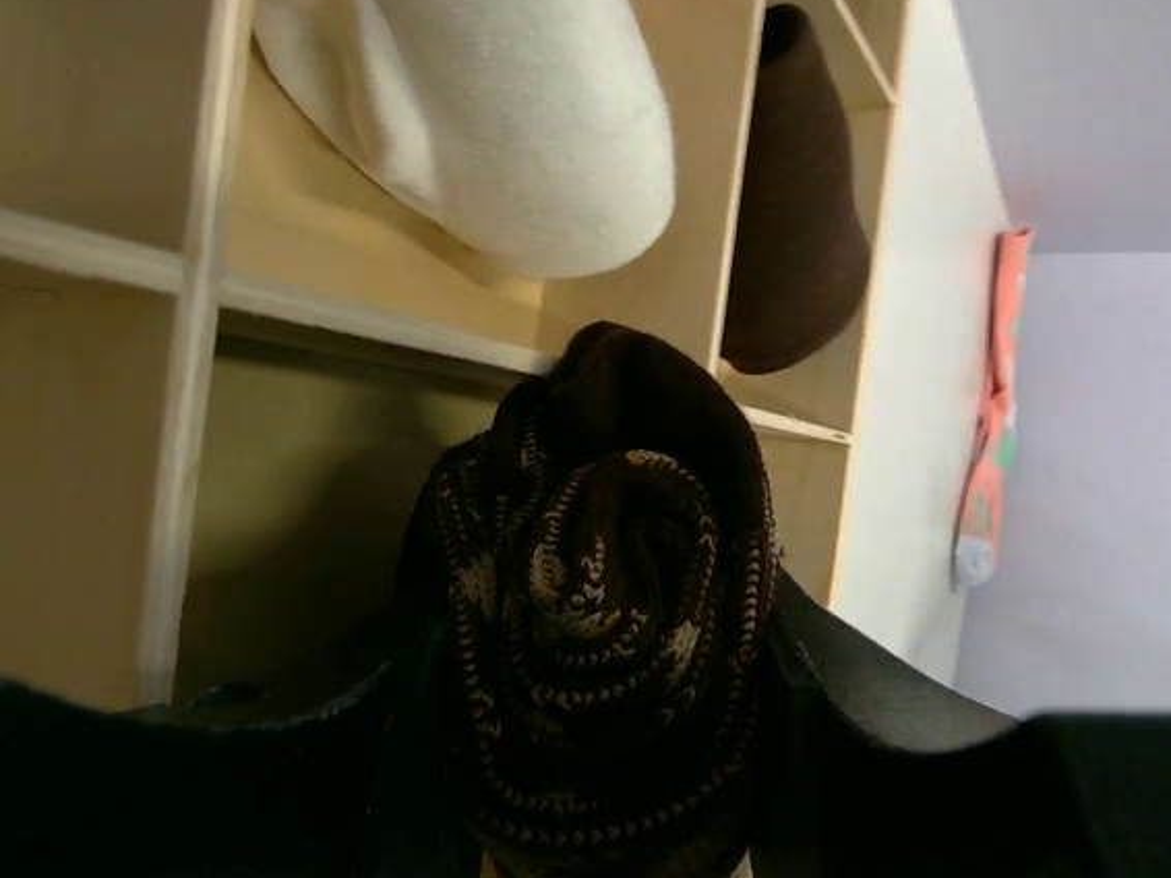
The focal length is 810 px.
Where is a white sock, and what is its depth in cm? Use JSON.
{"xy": [485, 81], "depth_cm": 11.3}
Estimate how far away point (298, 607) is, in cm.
14.3
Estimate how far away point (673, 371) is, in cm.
11.8
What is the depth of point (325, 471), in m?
0.144
